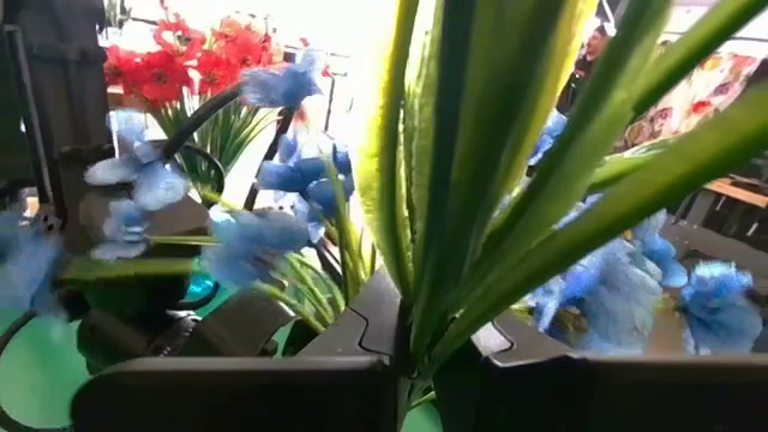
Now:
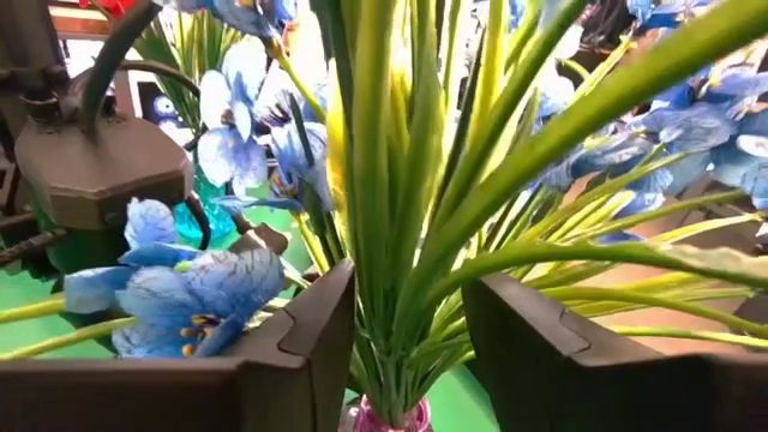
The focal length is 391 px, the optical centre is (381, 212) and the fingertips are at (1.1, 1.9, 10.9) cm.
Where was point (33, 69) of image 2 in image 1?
[90, 146]
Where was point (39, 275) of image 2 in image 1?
[72, 318]
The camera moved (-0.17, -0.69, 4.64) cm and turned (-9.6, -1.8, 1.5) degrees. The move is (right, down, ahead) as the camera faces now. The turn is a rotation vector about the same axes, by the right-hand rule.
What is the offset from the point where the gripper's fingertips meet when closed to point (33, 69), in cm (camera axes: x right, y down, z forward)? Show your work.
Same point in image 1: (90, 146)
Lens distortion: small
Corrected for the turn = (90, 146) rotated by (9.6, 1.8, -1.5) degrees = (95, 86)
Disparity in x = 95 - 33 = 62 px
Pixels from centre = 95 - 381 = -286 px
Depth = (focal length · move right - pixels from centre · move ahead) / disparity = (391 · (-0.17) - (-286) · 4.64) / 62 = (-66.47 - (-1327.04)) / 62 = 1260.57 / 62 = 20.3 cm
Right of the camera ≈ -18.3 cm
Down from the camera ≈ -7.5 cm
From the fingertips = (right, down, depth) - fingertips = (-18.3, -7.5, 20.3) - (1.1, 1.9, 10.9) = (-19.4, -9.4, 9.4) cm
Between the fingers? no
